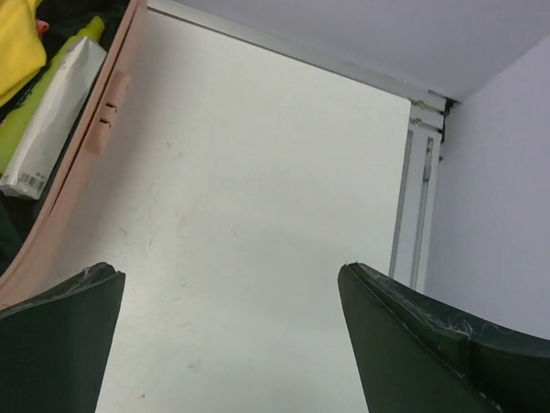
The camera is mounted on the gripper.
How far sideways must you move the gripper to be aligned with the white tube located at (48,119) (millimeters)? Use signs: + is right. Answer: -164
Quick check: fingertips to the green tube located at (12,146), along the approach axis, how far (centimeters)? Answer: 20.0
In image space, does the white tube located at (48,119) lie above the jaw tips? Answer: yes
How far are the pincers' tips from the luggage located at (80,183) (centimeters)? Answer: 22.0
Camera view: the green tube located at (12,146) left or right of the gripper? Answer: left
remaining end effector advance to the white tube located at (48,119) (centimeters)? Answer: 21.3
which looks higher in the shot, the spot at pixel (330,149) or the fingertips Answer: the spot at pixel (330,149)
